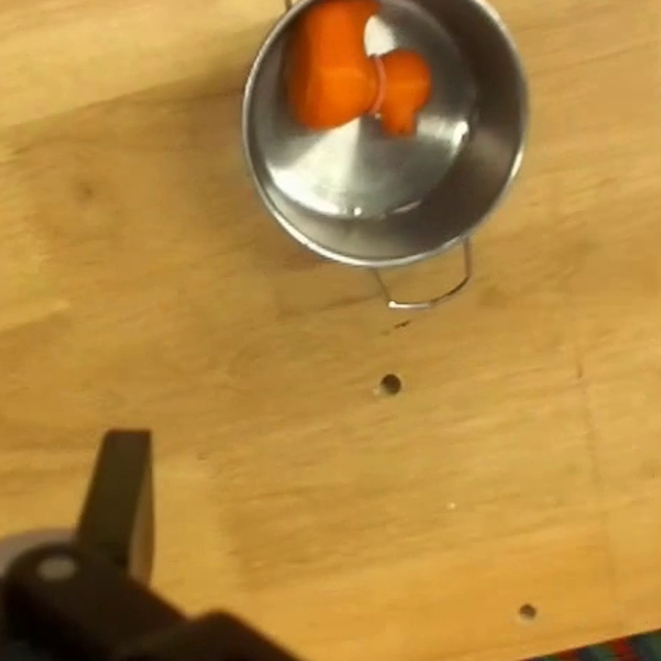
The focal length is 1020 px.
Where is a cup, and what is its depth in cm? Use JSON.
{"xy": [508, 138], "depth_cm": 37.3}
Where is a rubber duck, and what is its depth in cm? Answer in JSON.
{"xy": [332, 69], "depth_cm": 35.3}
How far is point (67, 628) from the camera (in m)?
0.10
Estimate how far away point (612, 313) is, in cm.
42.9
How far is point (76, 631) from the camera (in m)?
0.10
